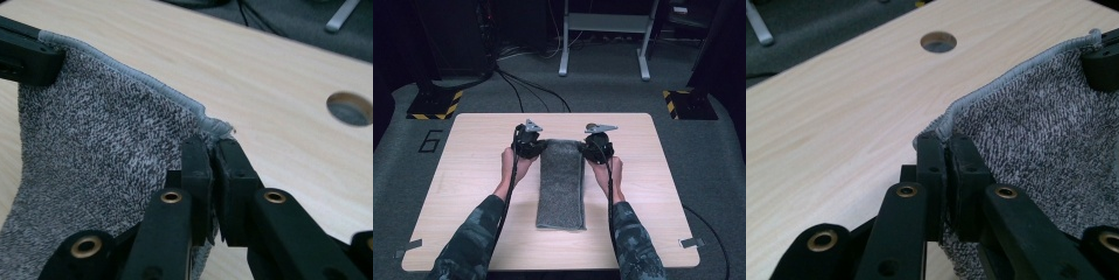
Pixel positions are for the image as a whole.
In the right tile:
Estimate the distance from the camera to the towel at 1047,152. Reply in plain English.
The range from the camera to the towel at 1047,152 is 0.146 meters.

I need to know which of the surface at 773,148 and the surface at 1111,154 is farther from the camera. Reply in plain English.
When the surface at 773,148 and the surface at 1111,154 are compared by camera distance, the farther is the surface at 773,148.

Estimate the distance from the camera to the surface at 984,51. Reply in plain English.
The distance from the camera to the surface at 984,51 is 0.334 meters.

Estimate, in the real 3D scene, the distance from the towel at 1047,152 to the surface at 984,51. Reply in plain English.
The estimated distance from the surface at 984,51 to the towel at 1047,152 is 0.224 meters.

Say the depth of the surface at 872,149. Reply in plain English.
The estimated depth of the surface at 872,149 from the camera is 0.248 meters.

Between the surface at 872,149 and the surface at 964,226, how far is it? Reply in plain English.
The direct distance between the surface at 964,226 and the surface at 872,149 works out to 0.180 meters.

